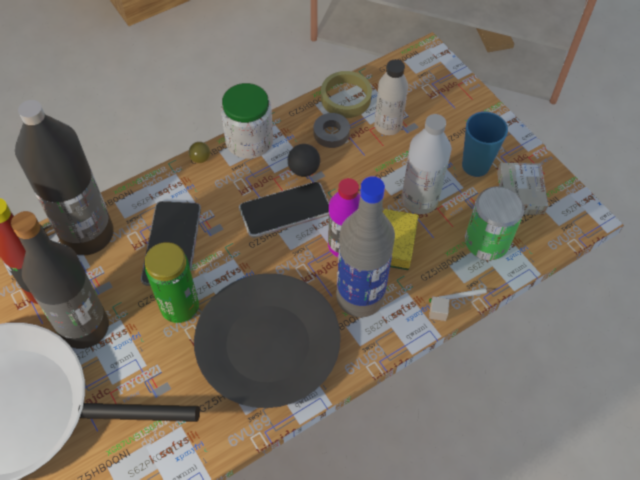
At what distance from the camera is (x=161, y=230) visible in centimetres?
130.9

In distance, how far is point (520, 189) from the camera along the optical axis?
4.377 feet

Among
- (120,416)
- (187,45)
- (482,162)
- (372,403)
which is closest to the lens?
(120,416)

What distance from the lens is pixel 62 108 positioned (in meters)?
2.410

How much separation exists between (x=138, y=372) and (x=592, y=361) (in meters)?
1.257

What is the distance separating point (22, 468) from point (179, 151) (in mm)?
1349

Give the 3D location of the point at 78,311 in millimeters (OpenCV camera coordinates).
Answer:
(-338, 100, 1117)

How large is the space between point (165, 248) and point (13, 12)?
185.2 cm

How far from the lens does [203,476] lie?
3.646 ft

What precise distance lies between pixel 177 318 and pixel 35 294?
0.738 feet

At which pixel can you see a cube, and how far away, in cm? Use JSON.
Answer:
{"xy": [439, 308], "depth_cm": 122.0}

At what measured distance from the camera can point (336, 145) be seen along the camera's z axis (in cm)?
140.6

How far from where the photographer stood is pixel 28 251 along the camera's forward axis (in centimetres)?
100.5

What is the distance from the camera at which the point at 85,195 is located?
1179 millimetres

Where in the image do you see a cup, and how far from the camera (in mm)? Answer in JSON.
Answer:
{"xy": [478, 151], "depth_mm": 1310}

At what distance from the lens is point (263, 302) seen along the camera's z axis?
1.245 m

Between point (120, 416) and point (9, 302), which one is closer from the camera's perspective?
point (120, 416)

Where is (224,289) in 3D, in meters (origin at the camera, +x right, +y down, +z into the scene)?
(-0.148, 0.077, 1.236)

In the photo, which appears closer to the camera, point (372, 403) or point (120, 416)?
point (120, 416)
